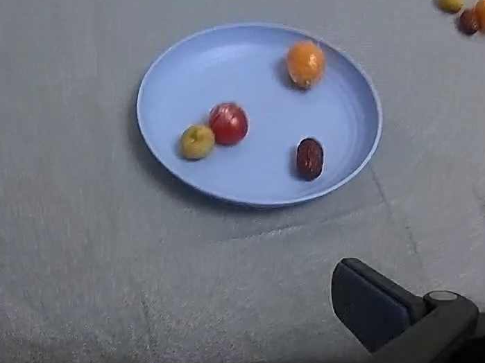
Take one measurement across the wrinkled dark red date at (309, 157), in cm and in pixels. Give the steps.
True span ≈ 3.2 cm
Edges: (309, 138), (309, 180)
Span in the image = 180 − 138 = 42 px
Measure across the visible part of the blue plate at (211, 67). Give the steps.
True span ≈ 19.8 cm
Edges: (139, 88), (378, 140)
Span in the image = √((378 − 139)² + (140 − 88)²) = 245 px
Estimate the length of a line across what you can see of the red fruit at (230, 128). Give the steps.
True span ≈ 3.3 cm
Edges: (220, 104), (237, 143)
Span in the image = √((237 − 220)² + (143 − 104)²) = 43 px
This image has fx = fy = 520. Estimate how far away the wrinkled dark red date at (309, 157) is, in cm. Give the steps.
Distance = focal length × true span ÷ span in the image = 520 × 3.2 ÷ 42 = 39.6 cm
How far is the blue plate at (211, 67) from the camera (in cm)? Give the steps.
Distance = focal length × true span ÷ span in the image = 520 × 19.8 ÷ 245 = 42.0 cm
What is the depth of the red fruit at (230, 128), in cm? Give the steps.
Distance = focal length × true span ÷ span in the image = 520 × 3.3 ÷ 43 = 39.9 cm
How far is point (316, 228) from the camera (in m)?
0.357
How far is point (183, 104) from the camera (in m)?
0.431
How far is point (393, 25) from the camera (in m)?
0.495
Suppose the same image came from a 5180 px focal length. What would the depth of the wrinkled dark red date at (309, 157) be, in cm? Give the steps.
Distance = focal length × true span ÷ span in the image = 5180 × 3.2 ÷ 42 = 394.7 cm
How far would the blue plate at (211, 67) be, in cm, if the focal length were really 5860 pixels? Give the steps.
Distance = focal length × true span ÷ span in the image = 5860 × 19.8 ÷ 245 = 473.6 cm
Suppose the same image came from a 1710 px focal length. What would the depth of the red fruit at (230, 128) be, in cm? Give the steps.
Distance = focal length × true span ÷ span in the image = 1710 × 3.3 ÷ 43 = 131.2 cm
